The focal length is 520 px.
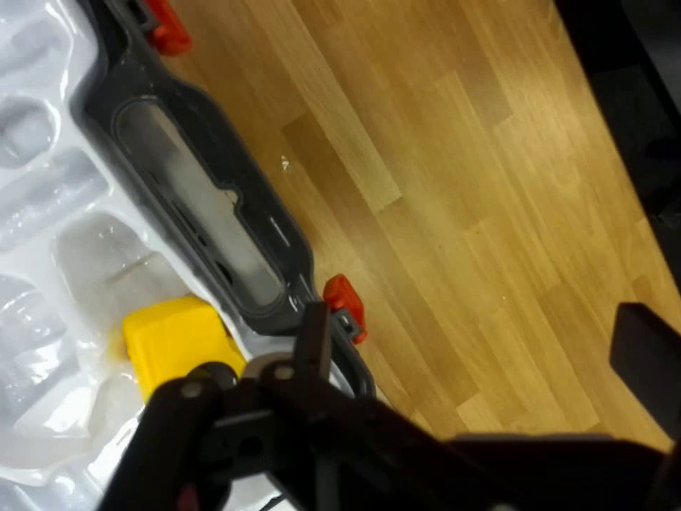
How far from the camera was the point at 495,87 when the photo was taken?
0.40 metres

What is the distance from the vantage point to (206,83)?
37.1 centimetres

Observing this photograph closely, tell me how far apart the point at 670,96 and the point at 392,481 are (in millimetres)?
450

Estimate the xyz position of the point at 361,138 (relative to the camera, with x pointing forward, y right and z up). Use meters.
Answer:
(0.392, 0.016, 0.088)

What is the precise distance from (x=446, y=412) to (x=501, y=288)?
119 mm

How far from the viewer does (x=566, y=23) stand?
394mm

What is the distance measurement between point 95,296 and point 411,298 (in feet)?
0.80

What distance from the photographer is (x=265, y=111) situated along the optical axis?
38.0 centimetres

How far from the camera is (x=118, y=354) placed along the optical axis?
0.26 m

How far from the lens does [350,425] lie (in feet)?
0.30

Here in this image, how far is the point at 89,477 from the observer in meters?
0.28

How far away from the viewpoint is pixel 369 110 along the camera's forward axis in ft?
1.27

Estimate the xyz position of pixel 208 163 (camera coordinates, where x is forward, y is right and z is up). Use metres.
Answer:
(0.236, -0.058, 0.041)

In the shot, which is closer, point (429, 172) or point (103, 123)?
point (103, 123)

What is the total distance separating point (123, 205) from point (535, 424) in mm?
401

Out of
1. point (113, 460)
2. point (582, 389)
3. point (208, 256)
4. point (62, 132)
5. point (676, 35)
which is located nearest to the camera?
point (62, 132)

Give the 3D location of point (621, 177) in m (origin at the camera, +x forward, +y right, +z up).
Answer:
(0.426, 0.238, 0.066)

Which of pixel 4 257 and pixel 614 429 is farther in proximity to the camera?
pixel 614 429

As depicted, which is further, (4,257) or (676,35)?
(676,35)

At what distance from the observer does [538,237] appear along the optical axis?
0.43 m

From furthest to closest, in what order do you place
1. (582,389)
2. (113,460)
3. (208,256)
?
1. (582,389)
2. (113,460)
3. (208,256)

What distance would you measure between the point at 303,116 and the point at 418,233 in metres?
0.13
